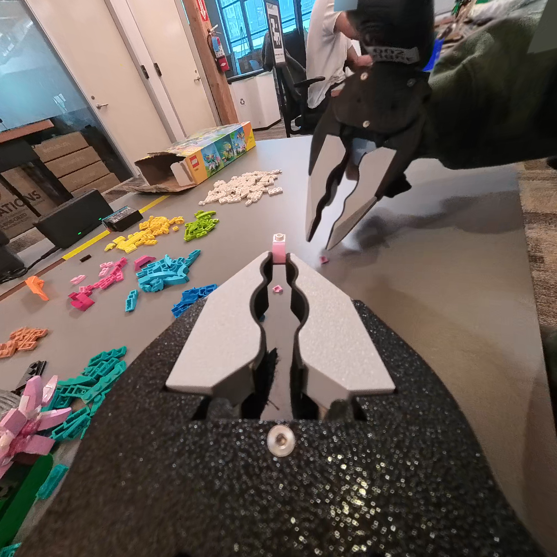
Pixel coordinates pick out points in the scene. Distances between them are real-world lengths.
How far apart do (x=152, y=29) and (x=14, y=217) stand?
10.787 feet

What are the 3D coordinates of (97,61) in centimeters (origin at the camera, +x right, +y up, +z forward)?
(-233.2, 279.8, 300.8)

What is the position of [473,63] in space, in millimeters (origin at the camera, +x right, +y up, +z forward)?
(180, 198, 215)

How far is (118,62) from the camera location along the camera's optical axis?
3200 mm

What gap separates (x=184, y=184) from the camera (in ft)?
1.72

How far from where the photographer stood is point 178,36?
3.79 metres

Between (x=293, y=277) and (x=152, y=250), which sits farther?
(x=152, y=250)

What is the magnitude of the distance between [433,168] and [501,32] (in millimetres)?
155

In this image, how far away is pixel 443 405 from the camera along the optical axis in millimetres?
60

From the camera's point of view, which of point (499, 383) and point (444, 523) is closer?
point (444, 523)

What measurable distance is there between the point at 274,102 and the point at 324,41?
292.3 cm

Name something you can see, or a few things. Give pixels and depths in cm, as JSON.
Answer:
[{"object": "smooth grey table", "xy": [422, 331], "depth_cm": 17.2}, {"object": "torn cardboard Lego box", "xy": [205, 156], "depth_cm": 53.1}, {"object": "finished glossy pink flower", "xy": [25, 419], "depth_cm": 12.4}]

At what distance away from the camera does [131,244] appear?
372 mm

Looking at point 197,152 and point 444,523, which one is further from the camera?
point 197,152

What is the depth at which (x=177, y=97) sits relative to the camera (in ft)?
12.98

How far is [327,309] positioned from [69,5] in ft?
15.67

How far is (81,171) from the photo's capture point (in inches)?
122.31

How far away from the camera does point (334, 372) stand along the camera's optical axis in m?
0.07
